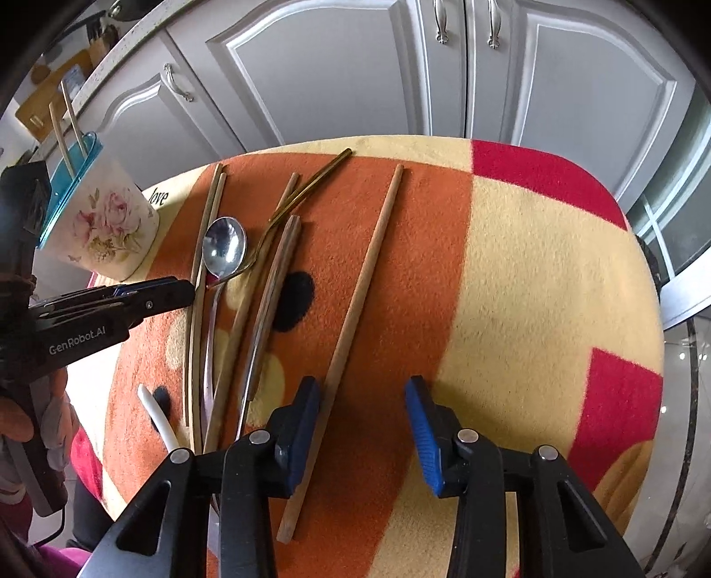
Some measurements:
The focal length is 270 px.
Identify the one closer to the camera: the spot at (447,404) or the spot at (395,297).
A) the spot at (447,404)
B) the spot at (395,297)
A
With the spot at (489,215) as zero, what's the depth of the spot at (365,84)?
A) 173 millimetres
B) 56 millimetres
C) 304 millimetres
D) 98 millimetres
A
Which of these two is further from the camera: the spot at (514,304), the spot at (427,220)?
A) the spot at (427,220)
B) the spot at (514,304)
A
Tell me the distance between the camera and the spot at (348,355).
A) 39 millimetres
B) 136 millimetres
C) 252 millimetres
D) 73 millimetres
B
